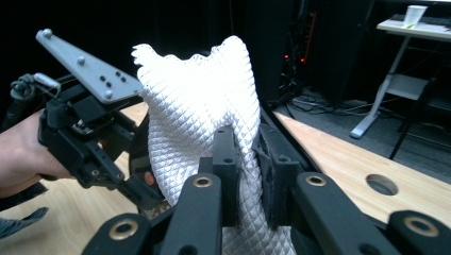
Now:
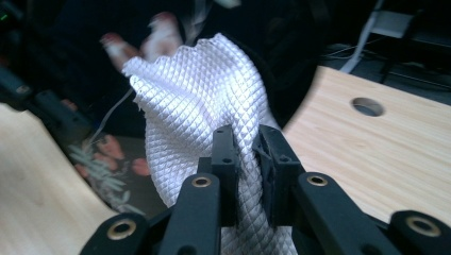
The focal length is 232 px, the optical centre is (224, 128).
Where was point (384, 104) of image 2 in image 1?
[398, 183]
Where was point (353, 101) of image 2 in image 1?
[368, 177]
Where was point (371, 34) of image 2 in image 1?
[387, 94]
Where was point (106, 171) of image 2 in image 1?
hidden
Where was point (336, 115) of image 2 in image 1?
[352, 191]
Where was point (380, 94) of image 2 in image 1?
[393, 171]
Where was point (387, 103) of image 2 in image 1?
[401, 182]
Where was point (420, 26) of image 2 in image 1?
[435, 92]
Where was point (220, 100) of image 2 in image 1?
moved
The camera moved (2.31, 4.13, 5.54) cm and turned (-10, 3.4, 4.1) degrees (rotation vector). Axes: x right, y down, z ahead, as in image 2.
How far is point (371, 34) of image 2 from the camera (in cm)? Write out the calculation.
Same point in image 1: (387, 94)
Lens distortion: small
With the camera's turn undone = (387, 94) rotated by (10, -3.4, -4.1) degrees = (370, 42)
Parallax in y = 42 - 34 = 8 px, too small to triangulate
Depth ≈ 169.2 cm
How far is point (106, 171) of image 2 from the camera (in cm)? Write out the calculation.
Same point in image 1: hidden, so can't triangulate
Depth ≈ 19.6 cm
